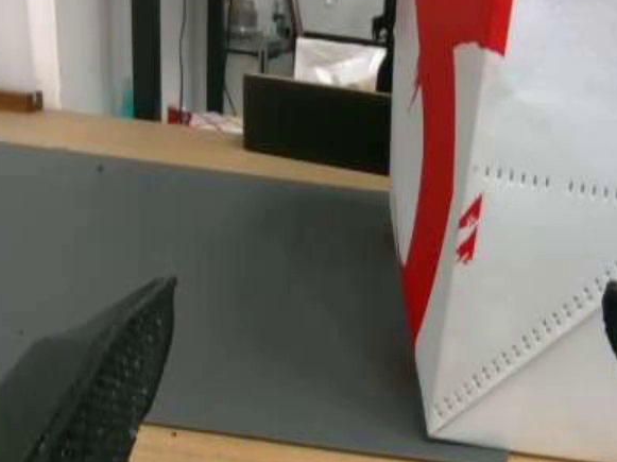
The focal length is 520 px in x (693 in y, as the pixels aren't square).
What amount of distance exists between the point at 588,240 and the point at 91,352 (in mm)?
186

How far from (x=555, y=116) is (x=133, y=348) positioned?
16.5 centimetres

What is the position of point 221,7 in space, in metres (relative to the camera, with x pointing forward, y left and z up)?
(1.433, 0.232, 0.451)

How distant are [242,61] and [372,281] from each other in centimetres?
156.0

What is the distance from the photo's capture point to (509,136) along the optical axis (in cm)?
19.4

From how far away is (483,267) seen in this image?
20.5cm

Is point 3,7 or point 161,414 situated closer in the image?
point 161,414

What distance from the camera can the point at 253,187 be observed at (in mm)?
567

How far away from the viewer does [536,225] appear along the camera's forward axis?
7.86 inches

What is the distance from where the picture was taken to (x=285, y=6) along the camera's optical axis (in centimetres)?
260.2

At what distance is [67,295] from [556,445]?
280mm

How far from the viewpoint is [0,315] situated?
296 mm

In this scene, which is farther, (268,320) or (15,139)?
(15,139)

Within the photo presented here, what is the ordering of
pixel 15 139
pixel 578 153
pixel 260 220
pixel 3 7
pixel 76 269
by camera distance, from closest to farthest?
pixel 578 153 < pixel 76 269 < pixel 260 220 < pixel 15 139 < pixel 3 7

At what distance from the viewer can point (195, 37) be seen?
132.0 cm

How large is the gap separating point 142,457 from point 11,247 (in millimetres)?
222

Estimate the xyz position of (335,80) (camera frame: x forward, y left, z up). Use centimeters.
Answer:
(71.5, -3.8, 15.5)

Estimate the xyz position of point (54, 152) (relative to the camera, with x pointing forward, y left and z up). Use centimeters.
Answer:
(60.9, 28.8, 6.6)

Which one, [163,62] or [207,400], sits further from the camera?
[163,62]

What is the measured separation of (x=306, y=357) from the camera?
0.283m

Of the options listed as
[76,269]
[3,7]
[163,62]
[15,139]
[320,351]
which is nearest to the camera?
[320,351]

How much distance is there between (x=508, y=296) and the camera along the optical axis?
0.207 metres

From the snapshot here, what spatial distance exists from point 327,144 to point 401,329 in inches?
15.42
